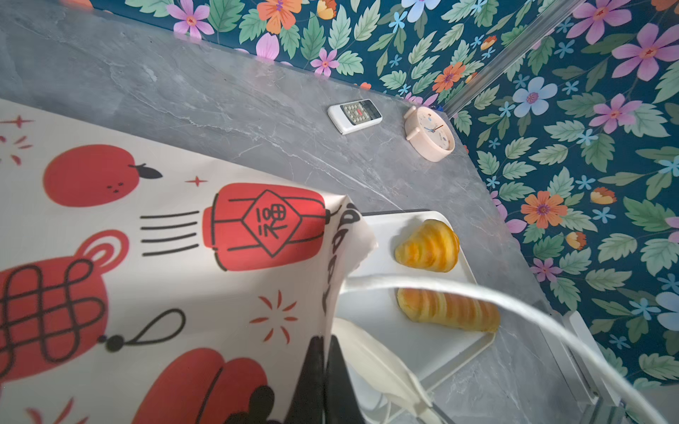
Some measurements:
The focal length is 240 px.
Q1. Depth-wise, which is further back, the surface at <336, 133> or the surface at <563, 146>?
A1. surface at <563, 146>

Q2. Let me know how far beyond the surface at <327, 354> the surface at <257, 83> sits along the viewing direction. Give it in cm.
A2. 30.3

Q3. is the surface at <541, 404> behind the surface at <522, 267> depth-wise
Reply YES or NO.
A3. NO

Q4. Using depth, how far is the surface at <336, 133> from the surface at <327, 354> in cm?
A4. 39.3

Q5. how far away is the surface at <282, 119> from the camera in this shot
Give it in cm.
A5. 37.7

